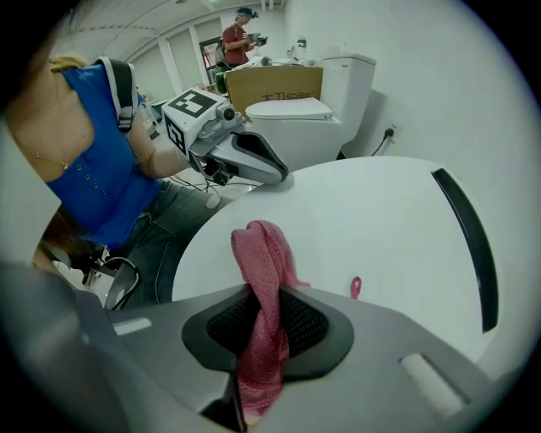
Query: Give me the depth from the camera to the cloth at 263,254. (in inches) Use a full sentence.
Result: The cloth at 263,254 has a depth from the camera of 4.2 inches.
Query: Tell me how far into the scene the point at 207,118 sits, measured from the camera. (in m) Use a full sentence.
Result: The estimated depth of the point at 207,118 from the camera is 0.136 metres.
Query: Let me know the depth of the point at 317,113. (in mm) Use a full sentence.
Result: The point at 317,113 sits 479 millimetres from the camera.
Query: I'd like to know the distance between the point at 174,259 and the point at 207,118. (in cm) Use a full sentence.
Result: The Euclidean distance from the point at 174,259 to the point at 207,118 measures 32.8 centimetres.
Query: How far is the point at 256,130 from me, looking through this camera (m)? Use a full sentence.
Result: The point at 256,130 lies at roughly 0.173 metres from the camera.
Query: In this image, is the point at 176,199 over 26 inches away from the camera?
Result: no
